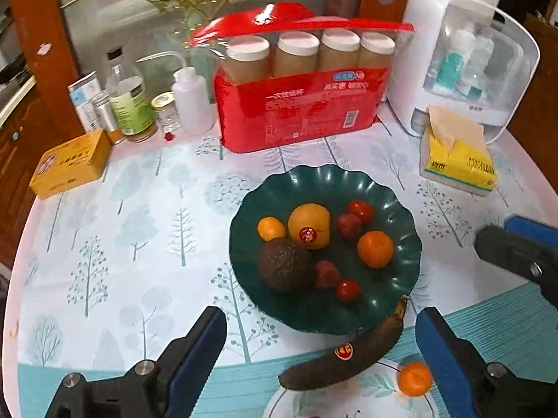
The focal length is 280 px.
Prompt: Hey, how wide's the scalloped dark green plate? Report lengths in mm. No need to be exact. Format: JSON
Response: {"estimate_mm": 238}

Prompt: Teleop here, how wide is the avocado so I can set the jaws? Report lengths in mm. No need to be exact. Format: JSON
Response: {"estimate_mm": 56}

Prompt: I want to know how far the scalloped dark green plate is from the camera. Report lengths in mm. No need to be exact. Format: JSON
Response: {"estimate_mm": 404}

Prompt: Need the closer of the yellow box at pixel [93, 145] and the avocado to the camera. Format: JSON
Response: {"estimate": "avocado"}

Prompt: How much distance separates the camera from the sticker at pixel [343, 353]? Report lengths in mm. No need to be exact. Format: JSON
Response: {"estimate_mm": 270}

